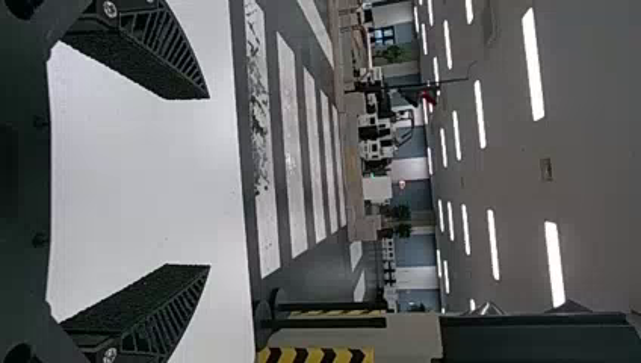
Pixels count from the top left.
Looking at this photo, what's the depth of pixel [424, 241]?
Approx. 1254 cm.
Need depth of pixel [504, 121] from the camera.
Approx. 490 cm.
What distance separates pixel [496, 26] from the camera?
Approx. 486 cm.
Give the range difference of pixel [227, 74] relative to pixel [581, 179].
Approx. -239 cm.
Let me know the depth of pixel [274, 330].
Approx. 248 cm.
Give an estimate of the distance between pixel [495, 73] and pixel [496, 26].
Approx. 68 cm.
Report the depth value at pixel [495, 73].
Approx. 509 cm.
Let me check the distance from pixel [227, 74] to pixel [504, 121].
Approx. 521 cm.
